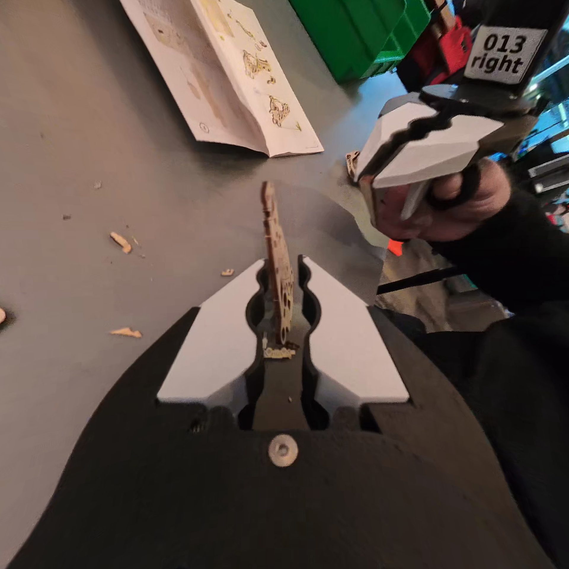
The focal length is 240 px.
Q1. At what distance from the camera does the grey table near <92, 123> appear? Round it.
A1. Approx. 13cm

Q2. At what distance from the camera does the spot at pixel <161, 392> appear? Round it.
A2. Approx. 6cm

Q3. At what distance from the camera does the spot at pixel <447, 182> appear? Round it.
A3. Approx. 16cm

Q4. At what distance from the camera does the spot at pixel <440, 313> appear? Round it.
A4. Approx. 218cm

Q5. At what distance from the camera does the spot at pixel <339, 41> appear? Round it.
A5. Approx. 31cm

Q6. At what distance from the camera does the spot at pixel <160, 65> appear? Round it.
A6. Approx. 14cm

